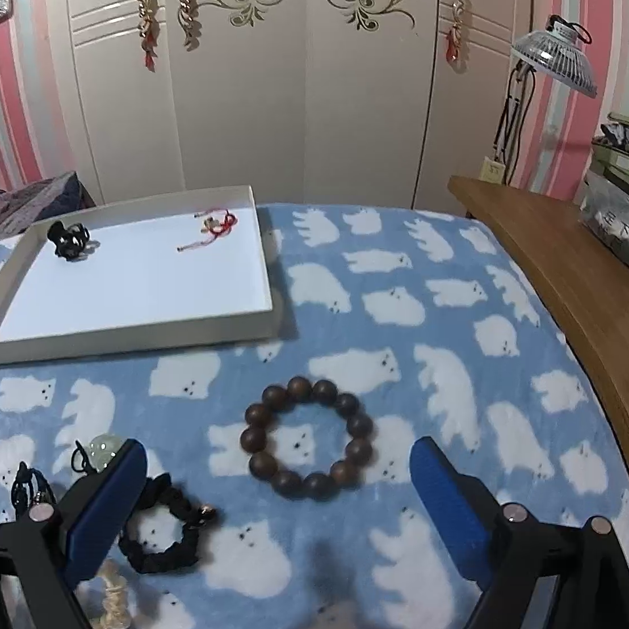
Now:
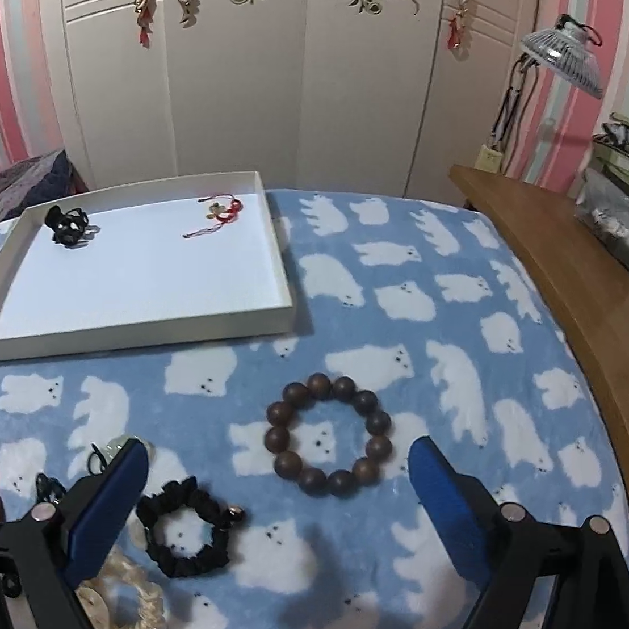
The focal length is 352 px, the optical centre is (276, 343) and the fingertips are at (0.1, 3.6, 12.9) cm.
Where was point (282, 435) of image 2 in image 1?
[259, 436]
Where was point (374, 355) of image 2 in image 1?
[359, 359]
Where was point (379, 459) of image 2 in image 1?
[358, 462]
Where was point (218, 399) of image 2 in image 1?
[200, 402]
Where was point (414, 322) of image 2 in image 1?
[402, 326]
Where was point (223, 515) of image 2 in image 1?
[194, 512]
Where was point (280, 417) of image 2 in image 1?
[257, 419]
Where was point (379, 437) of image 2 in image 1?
[359, 440]
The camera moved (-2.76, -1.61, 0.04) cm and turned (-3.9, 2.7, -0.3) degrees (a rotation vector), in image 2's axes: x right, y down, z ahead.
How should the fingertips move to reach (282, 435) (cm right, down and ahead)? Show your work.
Same point in image 1: (259, 436)
Lens distortion: small
Without the rotation = (259, 436) rotated by (3.9, -2.7, 0.3) degrees = (242, 411)
Shift in x = 242 - 282 = -40 px
Pixels from centre = 242 - 276 = -34 px
Depth = (focal length * move right - pixels from centre * move ahead) / shift = (352 * (-2.76) - (-34) * 0.04) / (-40) = (-971.52 - (-1.36)) / (-40) = -970.16 / (-40) = 24.3 cm
Right of the camera = (x - centre x) * depth / focal length = (282 - 276) * 24.3 / 352 = 0.4 cm
Down from the camera = (y - centre y) * depth / focal length = (435 - 343) * 24.3 / 352 = 6.4 cm
Offset = (right, down, depth) - fingertips = (0.4, 6.4, 24.3) - (0.1, 3.6, 12.9) = (0.3, 2.8, 11.4) cm
Is that point where the fingertips would close? no
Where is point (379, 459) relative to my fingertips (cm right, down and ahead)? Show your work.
Same point in image 1: (358, 462)
Lens distortion: too large to triangulate
Depth by eye ~ 22.5 cm
Right of the camera ~ 7.1 cm
Down from the camera ~ 8.0 cm
Offset = (right, down, depth) - fingertips = (7.1, 8.0, 22.5) - (0.1, 3.6, 12.9) = (7.0, 4.4, 9.6) cm
Is that point where the fingertips would close? no
